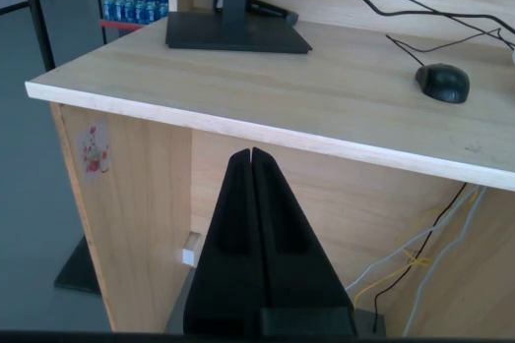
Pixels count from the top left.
Would the bottle at [140, 8] need a longer hook than the mouse to pull it in to the camera?
1. no 2. yes
2.
Would the lens need a longer focus distance for the bottle at [140, 8] than for the mouse?
1. yes 2. no
1.
Dragging the mouse pointer from the bottle at [140, 8] to the mouse in this image, which way would it move, right or left?
1. left 2. right
2.
Which side of the mouse, left or right as the camera sees it, would you poke so that it slides closer to the bottle at [140, 8]?
1. left 2. right
2.
A horizontal line sweeps up the photo from the bottom edge. Which of the mouse or the bottle at [140, 8] does it touch first?
1. the bottle 2. the mouse
2.
